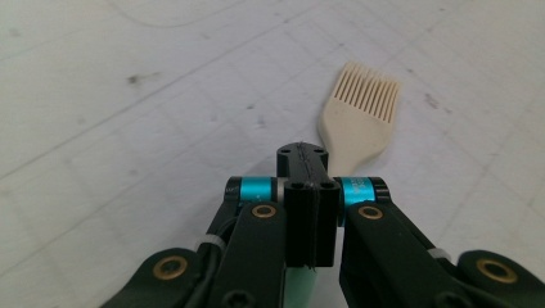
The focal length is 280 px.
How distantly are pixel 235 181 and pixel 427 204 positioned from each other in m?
0.09

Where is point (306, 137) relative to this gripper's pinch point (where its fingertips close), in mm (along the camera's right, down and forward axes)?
(4, -13, 8)

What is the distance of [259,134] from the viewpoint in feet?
0.39

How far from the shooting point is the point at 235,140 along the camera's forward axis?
11.6 centimetres

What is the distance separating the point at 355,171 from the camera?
0.339 ft

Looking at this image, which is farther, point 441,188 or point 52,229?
point 441,188

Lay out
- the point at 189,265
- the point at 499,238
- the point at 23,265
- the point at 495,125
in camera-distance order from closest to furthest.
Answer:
1. the point at 189,265
2. the point at 23,265
3. the point at 499,238
4. the point at 495,125

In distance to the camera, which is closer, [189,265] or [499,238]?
[189,265]

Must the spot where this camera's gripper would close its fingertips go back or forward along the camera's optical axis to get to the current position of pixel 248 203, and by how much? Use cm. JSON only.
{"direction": "back", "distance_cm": 4.2}

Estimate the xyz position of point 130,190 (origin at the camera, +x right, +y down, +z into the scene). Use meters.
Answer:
(-0.051, 0.014, 0.100)

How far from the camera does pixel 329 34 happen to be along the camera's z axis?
0.15 meters

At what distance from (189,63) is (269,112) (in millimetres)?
44

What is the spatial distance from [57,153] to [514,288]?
13.4 cm

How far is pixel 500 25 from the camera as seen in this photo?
7.35 inches

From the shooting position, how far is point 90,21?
13.1cm

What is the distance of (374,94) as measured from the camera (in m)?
0.13

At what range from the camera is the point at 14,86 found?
4.36 inches

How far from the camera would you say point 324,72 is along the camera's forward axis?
141 mm

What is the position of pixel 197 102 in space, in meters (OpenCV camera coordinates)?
(-0.032, -0.022, 0.121)

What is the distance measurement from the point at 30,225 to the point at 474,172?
0.588 ft

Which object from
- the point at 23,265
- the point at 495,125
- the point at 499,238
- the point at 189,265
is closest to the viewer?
the point at 189,265

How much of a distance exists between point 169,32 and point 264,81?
0.175 ft

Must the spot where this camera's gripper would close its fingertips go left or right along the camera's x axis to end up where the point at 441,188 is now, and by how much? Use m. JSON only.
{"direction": "right", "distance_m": 0.065}

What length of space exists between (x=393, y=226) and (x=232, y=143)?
72 mm

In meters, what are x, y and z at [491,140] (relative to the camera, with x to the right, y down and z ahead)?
(0.112, -0.006, 0.140)

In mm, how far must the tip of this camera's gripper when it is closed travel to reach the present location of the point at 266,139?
19

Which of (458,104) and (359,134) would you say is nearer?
(359,134)
